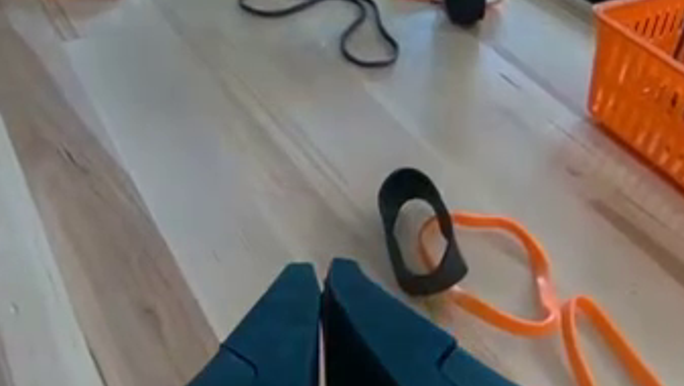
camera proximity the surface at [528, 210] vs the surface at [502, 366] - The surface at [502, 366].
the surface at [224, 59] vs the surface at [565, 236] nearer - The surface at [565, 236].
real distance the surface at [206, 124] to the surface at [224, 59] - 2 inches.
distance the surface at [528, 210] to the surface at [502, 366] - 3 inches.
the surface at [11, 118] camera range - 12 inches.
